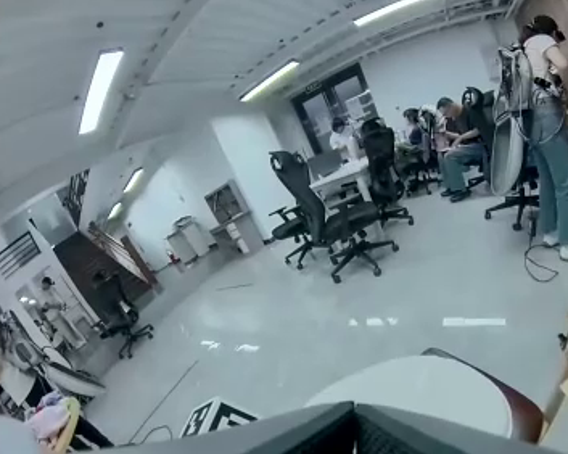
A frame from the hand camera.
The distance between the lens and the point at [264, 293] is 243.9 centimetres.
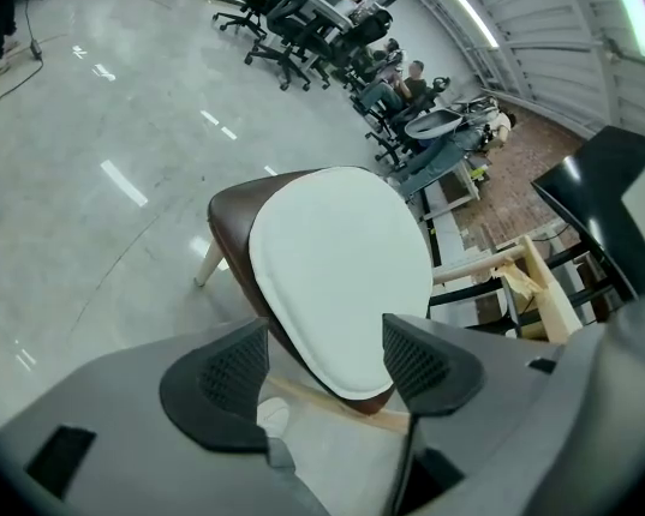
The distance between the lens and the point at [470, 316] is 127.1 centimetres.
